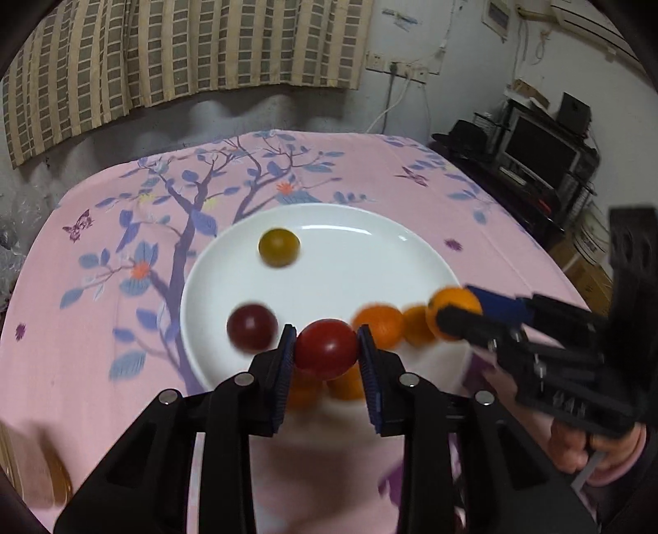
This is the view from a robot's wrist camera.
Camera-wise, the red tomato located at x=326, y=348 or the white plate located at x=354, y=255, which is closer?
The red tomato, I think.
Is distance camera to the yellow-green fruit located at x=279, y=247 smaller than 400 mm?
Yes.
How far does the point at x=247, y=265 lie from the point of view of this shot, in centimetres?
That's 24.6 cm.
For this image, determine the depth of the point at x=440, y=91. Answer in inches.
Approximately 36.9 in.
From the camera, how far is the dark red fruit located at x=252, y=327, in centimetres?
Somewhere near 16.9 cm.
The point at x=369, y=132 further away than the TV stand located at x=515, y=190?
Yes.
